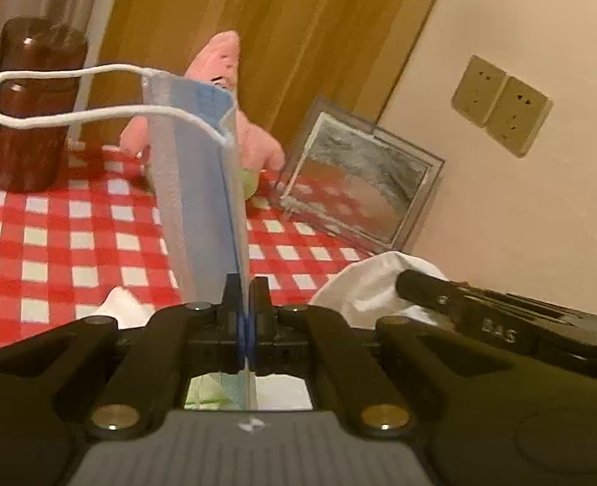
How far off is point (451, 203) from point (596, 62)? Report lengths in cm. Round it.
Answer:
31 cm
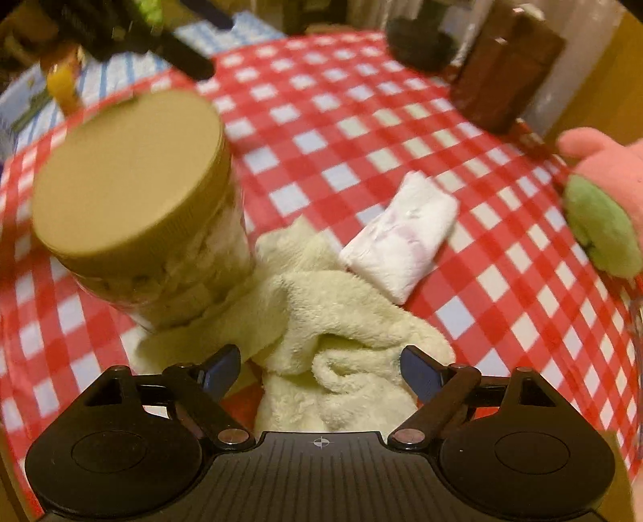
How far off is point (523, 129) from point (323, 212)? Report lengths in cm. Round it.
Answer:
41 cm
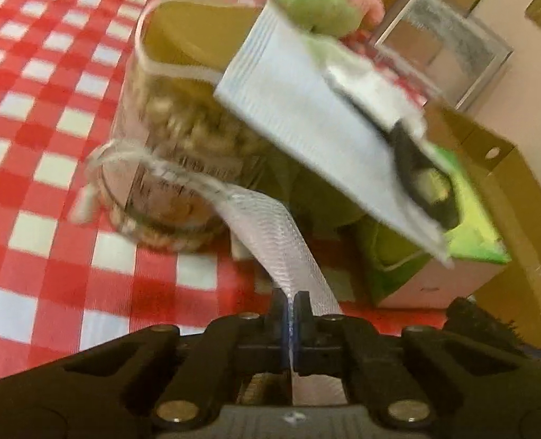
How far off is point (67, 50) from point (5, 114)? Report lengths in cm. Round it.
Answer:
11 cm
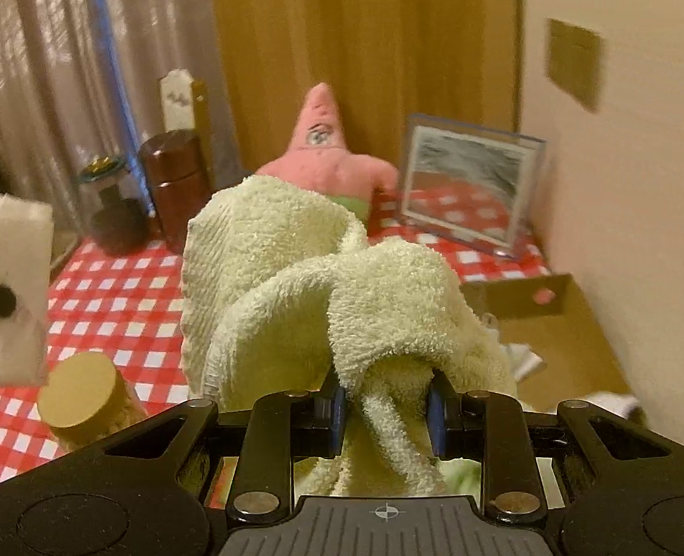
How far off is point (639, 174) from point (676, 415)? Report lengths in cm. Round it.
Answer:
21 cm
